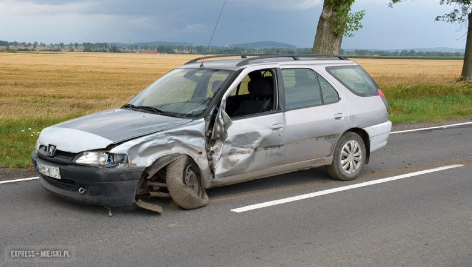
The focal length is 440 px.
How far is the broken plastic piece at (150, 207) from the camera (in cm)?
466.8
